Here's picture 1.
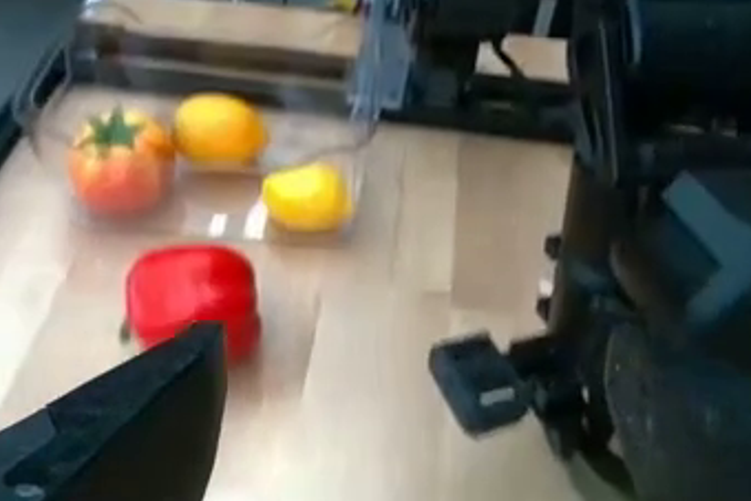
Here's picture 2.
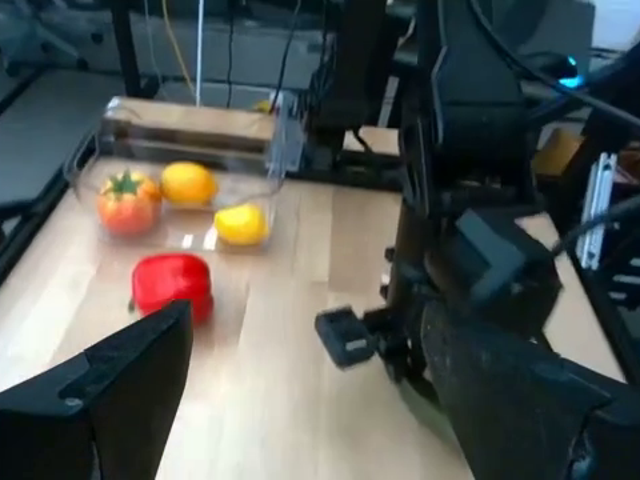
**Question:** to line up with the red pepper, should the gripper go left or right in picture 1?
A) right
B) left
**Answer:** B

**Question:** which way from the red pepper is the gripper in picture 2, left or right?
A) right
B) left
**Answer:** A

